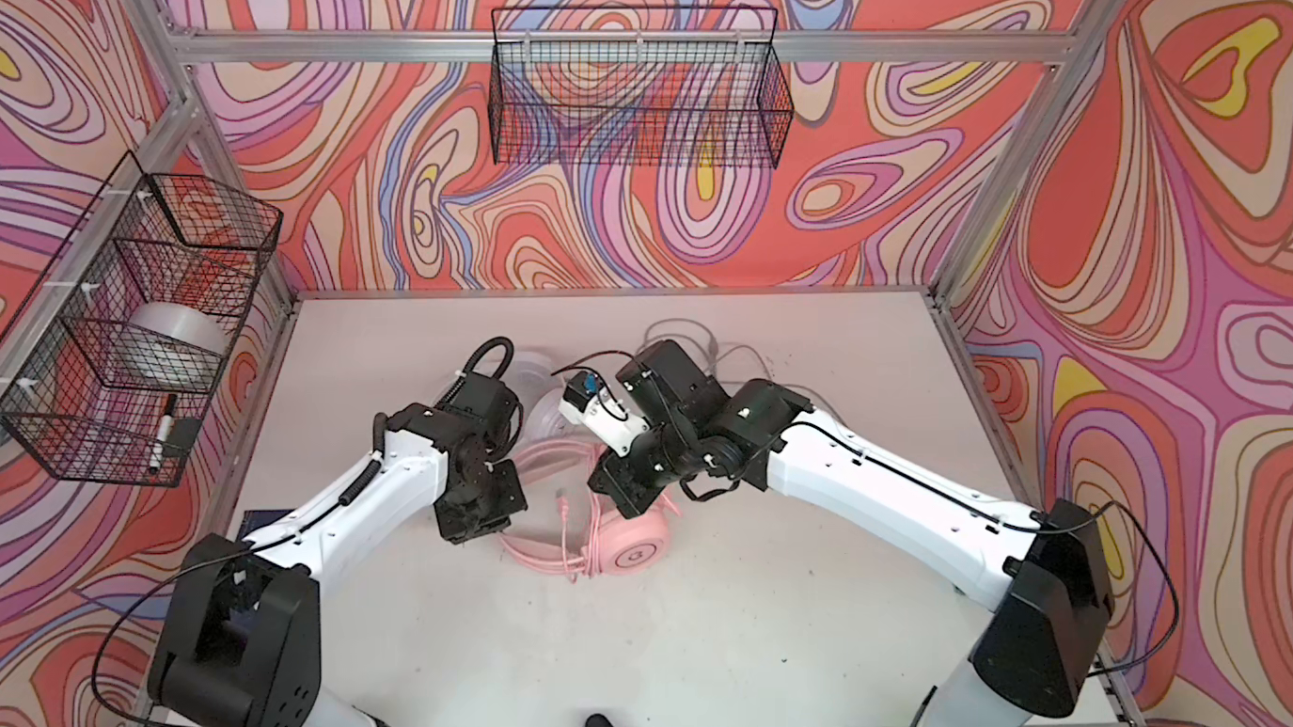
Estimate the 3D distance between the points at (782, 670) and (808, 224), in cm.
72.2
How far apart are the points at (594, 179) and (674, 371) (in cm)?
59.1
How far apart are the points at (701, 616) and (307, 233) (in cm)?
87.8
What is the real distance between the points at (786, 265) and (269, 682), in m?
1.073
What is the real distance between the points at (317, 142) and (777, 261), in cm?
79.6
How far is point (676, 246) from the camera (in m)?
1.220
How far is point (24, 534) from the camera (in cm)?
69.2
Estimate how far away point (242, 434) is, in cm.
109.5
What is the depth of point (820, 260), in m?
1.257
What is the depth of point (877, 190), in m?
1.143
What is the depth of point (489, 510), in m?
0.763
